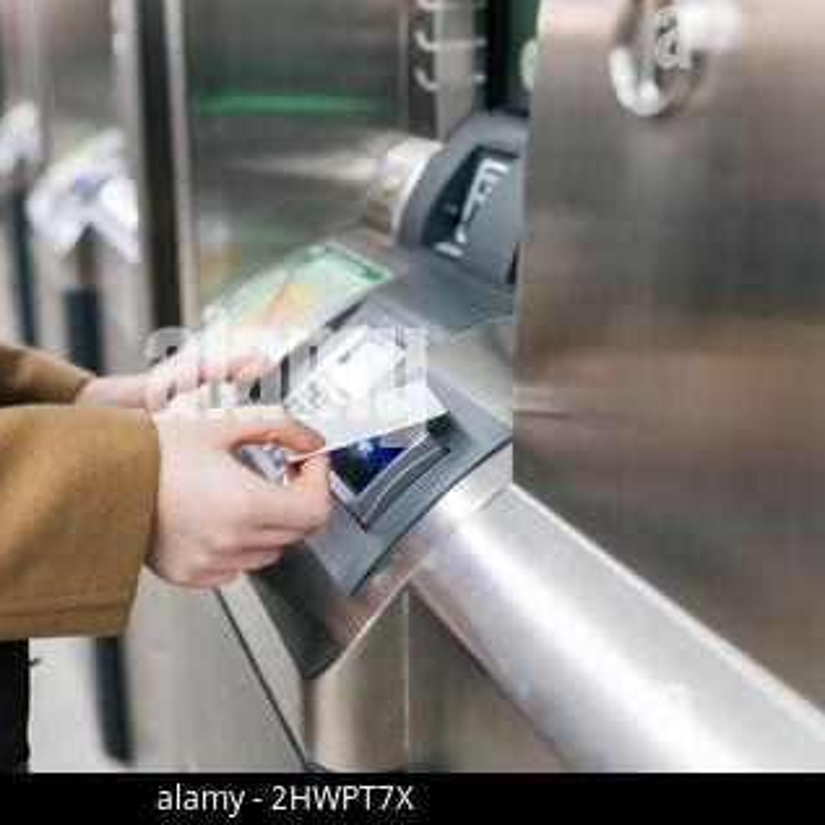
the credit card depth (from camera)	91.1 cm
